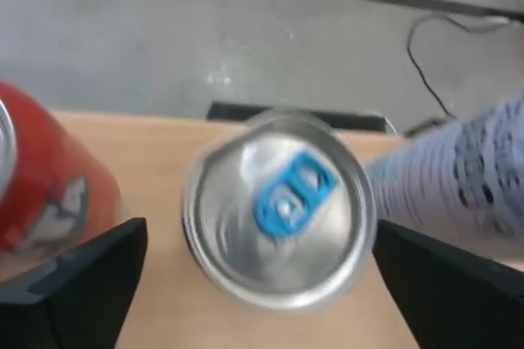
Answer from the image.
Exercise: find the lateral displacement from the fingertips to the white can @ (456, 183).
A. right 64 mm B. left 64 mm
A.
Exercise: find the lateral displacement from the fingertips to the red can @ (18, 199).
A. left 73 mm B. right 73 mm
A.
